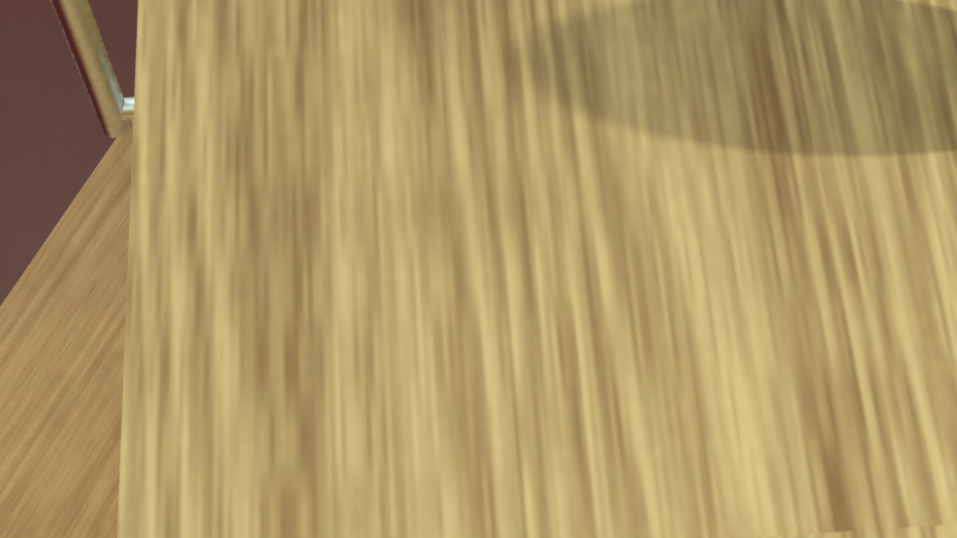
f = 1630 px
Input: Q: distance between the surface at (748, 210) and the surface at (573, 243)?
Output: 3.8 cm
Input: The surface at (748, 210) or the surface at (67, 56): which one is farther away from the camera?
Output: the surface at (67, 56)
Input: How far away does the surface at (138, 527) sit from the point where this was shot?
Output: 31.1 cm
Input: How much distance separates the camera from the surface at (711, 86)?
Output: 35.6 cm
